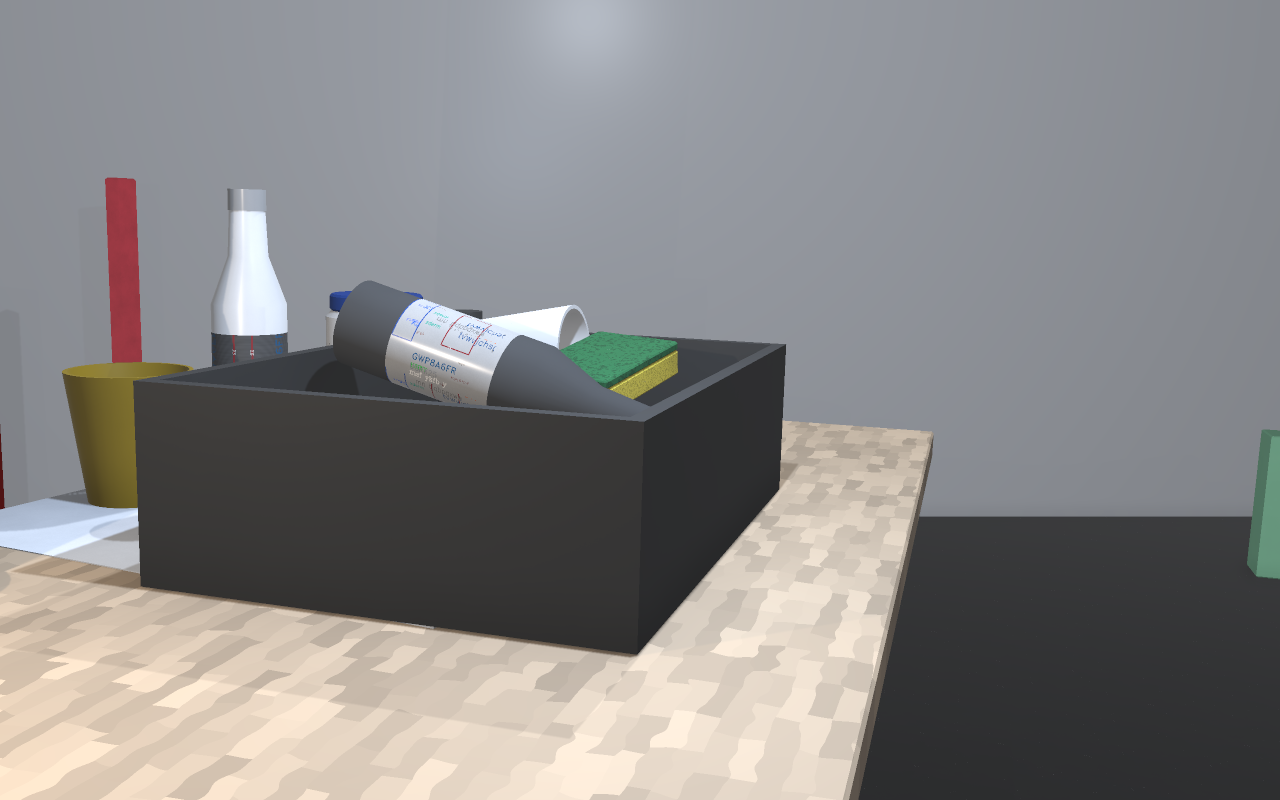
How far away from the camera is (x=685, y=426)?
672 millimetres

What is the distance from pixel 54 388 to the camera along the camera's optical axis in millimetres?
3812

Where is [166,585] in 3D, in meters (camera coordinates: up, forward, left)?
(-0.106, 0.689, 0.271)

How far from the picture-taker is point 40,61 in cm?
365.7

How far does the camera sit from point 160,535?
26.98 inches

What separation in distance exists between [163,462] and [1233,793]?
2.158m

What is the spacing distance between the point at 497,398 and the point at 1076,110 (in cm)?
375.1

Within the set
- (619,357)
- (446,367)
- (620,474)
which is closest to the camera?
(620,474)

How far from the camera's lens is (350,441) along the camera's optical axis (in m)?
0.641

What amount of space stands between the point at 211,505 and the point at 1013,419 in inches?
151.01

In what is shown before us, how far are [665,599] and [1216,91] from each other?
4.105 metres

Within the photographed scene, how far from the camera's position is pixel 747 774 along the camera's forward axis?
48.4cm

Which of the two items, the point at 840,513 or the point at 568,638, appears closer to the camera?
the point at 568,638

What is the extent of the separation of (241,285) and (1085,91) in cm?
368.6

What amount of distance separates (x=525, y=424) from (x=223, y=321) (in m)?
0.457

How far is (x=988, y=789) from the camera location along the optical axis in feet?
7.202

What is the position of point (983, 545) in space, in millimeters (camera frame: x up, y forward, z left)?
(-466, 3852, -1101)

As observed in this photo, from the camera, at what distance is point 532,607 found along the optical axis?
0.623 m

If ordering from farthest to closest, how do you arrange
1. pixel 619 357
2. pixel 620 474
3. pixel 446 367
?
pixel 619 357 > pixel 446 367 > pixel 620 474

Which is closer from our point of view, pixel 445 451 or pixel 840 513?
pixel 445 451

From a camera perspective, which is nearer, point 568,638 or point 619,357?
point 568,638

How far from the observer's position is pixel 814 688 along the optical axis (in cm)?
57.4

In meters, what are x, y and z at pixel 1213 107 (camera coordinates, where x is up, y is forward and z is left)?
(0.995, 4.090, -1.951)
